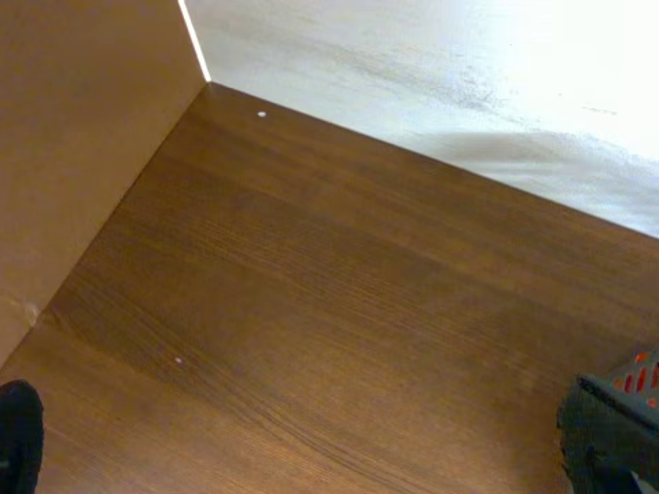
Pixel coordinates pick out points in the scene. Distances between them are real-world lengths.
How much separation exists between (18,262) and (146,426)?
234mm

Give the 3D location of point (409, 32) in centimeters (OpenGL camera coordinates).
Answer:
(8.6, 22.9, -47.2)

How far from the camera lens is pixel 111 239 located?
1.969 feet

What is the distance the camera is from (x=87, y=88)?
495mm

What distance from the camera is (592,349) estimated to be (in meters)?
0.519

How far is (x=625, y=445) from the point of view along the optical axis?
7.4 centimetres

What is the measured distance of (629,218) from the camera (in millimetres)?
567

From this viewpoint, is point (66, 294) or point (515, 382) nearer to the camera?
point (515, 382)

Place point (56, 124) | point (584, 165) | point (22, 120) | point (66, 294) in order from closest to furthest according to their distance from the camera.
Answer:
1. point (22, 120)
2. point (56, 124)
3. point (584, 165)
4. point (66, 294)

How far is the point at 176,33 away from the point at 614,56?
20.35 inches

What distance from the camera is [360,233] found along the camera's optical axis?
591 millimetres

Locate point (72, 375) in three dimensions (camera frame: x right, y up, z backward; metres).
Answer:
(-0.307, -0.153, -0.530)

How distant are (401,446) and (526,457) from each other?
13.5cm

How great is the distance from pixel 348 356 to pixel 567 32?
399 millimetres

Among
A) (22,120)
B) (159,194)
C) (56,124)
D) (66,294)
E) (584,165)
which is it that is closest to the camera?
(22,120)

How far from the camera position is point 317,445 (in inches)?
19.30

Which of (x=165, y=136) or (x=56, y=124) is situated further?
(x=165, y=136)

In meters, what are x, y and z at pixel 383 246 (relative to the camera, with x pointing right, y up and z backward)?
(0.071, 0.001, -0.583)

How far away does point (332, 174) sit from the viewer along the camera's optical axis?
629 millimetres

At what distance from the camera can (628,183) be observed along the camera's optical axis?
518 millimetres

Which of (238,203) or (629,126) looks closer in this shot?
(629,126)

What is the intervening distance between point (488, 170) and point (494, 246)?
10.8cm

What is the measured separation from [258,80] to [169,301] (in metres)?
0.342
